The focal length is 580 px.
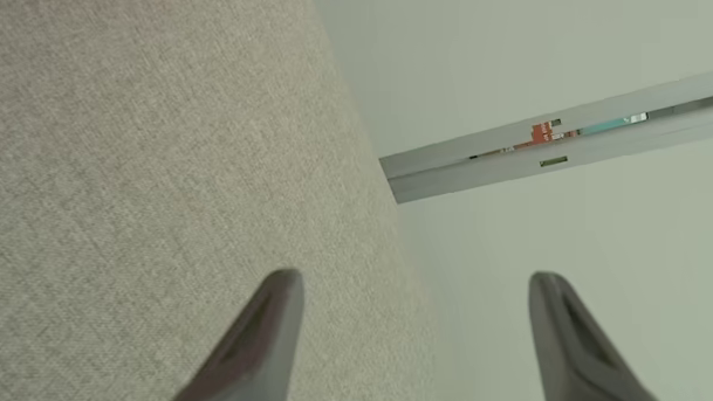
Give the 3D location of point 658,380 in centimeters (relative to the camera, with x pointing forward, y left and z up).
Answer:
(85.1, -48.5, -28.7)

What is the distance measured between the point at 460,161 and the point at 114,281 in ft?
2.068

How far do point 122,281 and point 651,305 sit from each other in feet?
2.656

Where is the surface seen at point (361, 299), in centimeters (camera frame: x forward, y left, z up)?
(34.2, -0.4, -6.0)

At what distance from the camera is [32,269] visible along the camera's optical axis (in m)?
0.161

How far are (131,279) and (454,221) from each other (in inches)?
26.02

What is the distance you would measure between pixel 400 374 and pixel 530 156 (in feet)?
1.498

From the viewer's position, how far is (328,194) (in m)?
0.333

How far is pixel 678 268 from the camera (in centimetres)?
76.2

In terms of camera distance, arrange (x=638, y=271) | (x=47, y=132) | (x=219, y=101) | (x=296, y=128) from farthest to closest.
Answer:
(x=638, y=271) > (x=296, y=128) > (x=219, y=101) > (x=47, y=132)

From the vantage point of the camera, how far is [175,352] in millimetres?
198

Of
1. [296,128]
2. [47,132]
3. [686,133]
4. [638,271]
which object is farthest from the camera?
[638,271]

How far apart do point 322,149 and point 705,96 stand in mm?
543

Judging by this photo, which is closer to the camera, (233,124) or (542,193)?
(233,124)

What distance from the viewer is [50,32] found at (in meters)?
0.186

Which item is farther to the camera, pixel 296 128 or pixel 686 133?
pixel 686 133

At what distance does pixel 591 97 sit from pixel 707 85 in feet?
0.429

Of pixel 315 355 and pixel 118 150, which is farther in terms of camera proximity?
pixel 315 355

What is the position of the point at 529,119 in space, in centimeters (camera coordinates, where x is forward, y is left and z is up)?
(72.0, -22.2, 10.3)

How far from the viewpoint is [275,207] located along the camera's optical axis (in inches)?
10.87

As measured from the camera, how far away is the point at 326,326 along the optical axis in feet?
0.958

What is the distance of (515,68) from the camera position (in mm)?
697

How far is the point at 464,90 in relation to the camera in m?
0.724
